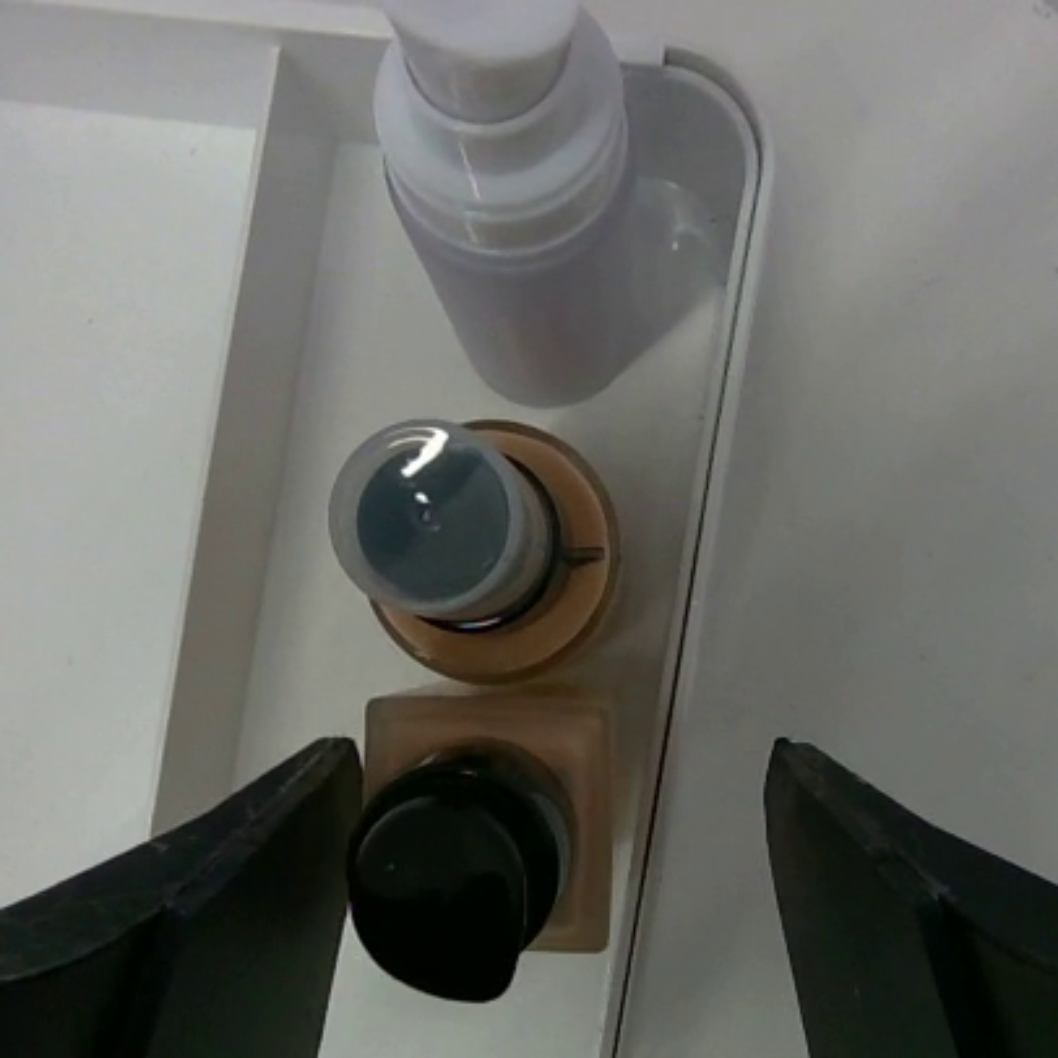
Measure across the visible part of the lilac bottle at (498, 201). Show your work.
Physical size ≈ 2.7 cm
Edges: (396, 207), (630, 195)
Apparent size = √((630 - 396)² + (207 - 195)²) = 234 px
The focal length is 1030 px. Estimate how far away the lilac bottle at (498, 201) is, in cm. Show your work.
Depth = focal length × physical size / apparent size = 1030 × 2.7 / 234 = 11.9 cm
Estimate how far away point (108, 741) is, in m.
0.198
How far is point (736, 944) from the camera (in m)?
0.192
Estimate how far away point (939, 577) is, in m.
0.190
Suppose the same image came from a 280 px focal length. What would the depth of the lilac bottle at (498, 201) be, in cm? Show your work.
Depth = focal length × physical size / apparent size = 280 × 2.7 / 234 = 3.2 cm
